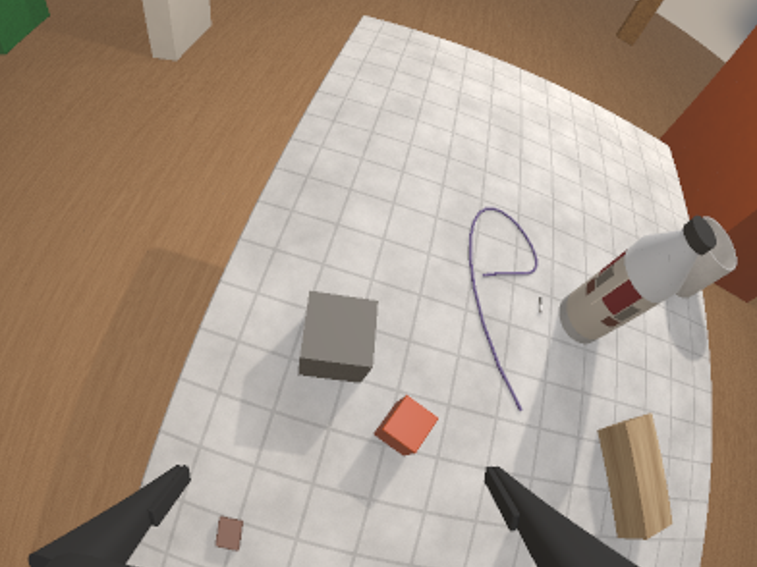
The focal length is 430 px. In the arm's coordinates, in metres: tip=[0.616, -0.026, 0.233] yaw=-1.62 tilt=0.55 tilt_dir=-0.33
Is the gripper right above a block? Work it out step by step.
Block: pixel (228, 533)
Going straight down, the gripper lands at: (307, 477)
Offset right in the picture ≈ -0.062 m
Offset up in the picture ≈ -0.048 m
Picture right, in the arm's axes = (cos(yaw), sin(yaw)) = (cos(-1.62), sin(-1.62)) = (-0.049, -0.999)
Picture up, in the arm's axes = (-sin(yaw), cos(yaw)) = (0.999, -0.049)
Move = offset right × picture right + offset up × picture up = -0.062 × (-0.049, -0.999) + (-0.048) × (0.999, -0.049) = (-0.045, 0.064) m
New position = tip + move = (0.616, -0.026) + (-0.045, 0.064) = (0.571, 0.038) m
Distance to move = √((-0.045)² + 0.064²) = 0.078 m
Lined up (within 0.02 m)? 0.078 ≥ 0.02, so no
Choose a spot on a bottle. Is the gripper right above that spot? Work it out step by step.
Bottle: pixel (634, 280)
Going straight down, the gripper lands at: (307, 477)
Offset right in the picture ≈ 0.265 m
Offset up in the picture ≈ 0.142 m
Picture right, in the arm's axes = (cos(yaw), sin(yaw)) = (cos(-1.62), sin(-1.62)) = (-0.049, -0.999)
Picture up, in the arm's axes = (-sin(yaw), cos(yaw)) = (0.999, -0.049)
Move = offset right × picture right + offset up × picture up = 0.265 × (-0.049, -0.999) + 0.142 × (0.999, -0.049) = (0.129, -0.272) m
New position = tip + move = (0.616, -0.026) + (0.129, -0.272) = (0.745, -0.298) m
Distance to move = √(0.129² + (-0.272)²) = 0.301 m
Lined up (within 0.02 m)? 0.301 ≥ 0.02, so no
